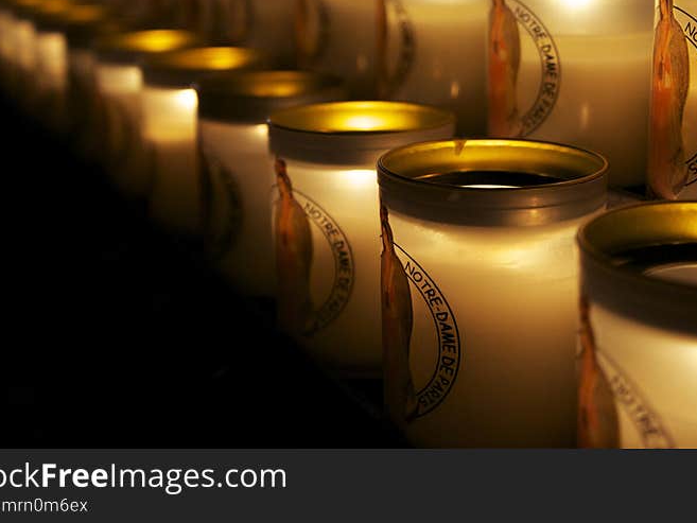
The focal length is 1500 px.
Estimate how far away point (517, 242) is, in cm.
36.5
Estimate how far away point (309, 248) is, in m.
0.452
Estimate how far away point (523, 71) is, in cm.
45.3
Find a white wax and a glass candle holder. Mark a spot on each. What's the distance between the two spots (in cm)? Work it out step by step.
White wax: at (495, 332), depth ≈ 37.4 cm
Glass candle holder: at (484, 288), depth ≈ 37.1 cm
Gap across the image ≈ 1.2 cm
Depth gap = 37.4 − 37.1 = 0.3 cm
Straight-line distance = √(gap across the image² + depth gap²) = √(1.2² + 0.3²) = 1.2 cm
